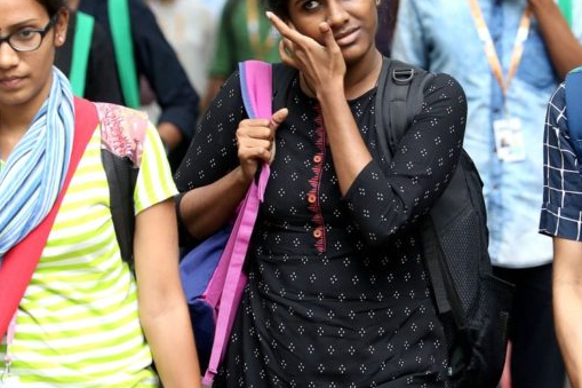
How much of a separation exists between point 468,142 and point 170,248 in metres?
3.22

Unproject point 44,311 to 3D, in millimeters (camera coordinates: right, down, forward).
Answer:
(-586, 279, 7375)

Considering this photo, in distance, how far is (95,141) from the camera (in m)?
7.58

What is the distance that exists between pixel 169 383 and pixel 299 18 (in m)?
0.95

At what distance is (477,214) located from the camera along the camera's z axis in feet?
25.5

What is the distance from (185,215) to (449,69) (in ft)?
9.63

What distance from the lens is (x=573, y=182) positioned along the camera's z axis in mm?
7561

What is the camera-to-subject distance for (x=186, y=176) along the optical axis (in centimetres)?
800

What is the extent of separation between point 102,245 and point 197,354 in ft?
1.52

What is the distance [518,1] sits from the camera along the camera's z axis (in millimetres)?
10811

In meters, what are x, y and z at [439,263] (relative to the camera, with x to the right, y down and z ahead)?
(0.37, 0.17, 7.65)

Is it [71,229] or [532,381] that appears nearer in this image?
[71,229]

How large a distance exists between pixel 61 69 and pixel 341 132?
11.1 feet

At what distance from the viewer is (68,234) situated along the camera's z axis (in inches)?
291

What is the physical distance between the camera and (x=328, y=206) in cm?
755

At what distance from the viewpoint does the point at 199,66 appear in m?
20.2

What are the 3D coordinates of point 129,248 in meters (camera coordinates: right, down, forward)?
(-0.39, 0.13, 7.60)

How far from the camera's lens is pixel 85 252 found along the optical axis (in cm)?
742

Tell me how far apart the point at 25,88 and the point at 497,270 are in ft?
11.4

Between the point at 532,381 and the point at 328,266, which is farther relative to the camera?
the point at 532,381

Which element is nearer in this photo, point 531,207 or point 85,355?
point 85,355
